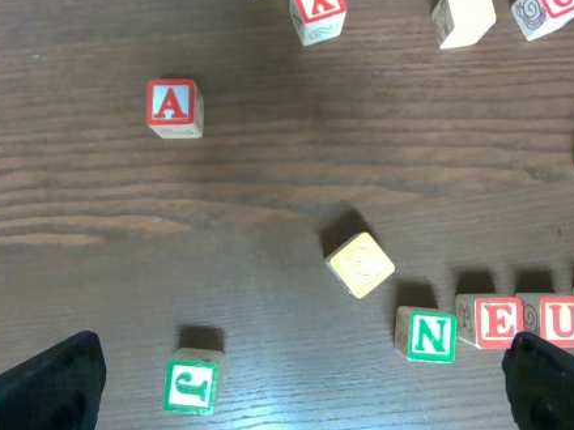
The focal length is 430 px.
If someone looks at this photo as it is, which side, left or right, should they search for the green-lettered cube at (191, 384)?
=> Left
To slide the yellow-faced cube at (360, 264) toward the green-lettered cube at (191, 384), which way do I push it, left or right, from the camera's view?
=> Left
